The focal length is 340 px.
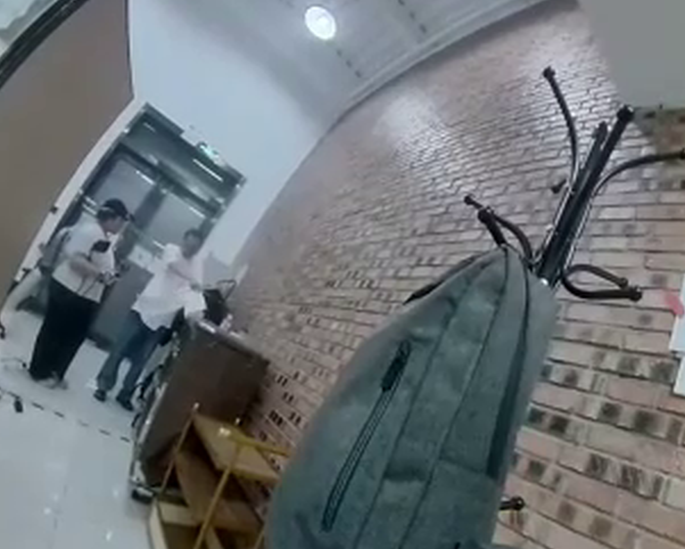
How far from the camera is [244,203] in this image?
186.66 inches

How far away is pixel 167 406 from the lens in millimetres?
1764

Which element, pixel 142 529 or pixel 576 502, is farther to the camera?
pixel 142 529

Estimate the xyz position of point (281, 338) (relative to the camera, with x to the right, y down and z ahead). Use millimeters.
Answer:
(-376, 369, 2109)

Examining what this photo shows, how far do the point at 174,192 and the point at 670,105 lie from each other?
4.81 m

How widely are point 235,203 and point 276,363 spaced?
127.21 inches

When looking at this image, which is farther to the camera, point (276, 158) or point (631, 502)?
point (276, 158)

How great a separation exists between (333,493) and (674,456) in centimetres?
62.5

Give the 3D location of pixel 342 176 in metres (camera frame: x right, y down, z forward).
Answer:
(-0.016, -0.845, 3.130)

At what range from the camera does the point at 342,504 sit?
0.709ft

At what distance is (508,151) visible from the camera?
143.7 cm

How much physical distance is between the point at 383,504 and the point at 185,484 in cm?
149.1

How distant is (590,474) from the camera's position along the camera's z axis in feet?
1.52

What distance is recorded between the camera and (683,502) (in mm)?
298

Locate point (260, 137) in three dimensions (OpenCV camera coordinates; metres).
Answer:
(-1.107, -1.809, 4.814)

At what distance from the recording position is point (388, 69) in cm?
460.3

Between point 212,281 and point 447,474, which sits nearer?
point 447,474

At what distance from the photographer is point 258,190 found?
481.3 cm

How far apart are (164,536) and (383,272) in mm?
1576

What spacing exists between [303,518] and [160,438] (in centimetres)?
191.1

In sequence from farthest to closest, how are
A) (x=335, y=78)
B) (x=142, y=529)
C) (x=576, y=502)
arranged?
(x=335, y=78)
(x=142, y=529)
(x=576, y=502)

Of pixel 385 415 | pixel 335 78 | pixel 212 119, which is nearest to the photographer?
pixel 385 415

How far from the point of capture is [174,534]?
131.4 centimetres
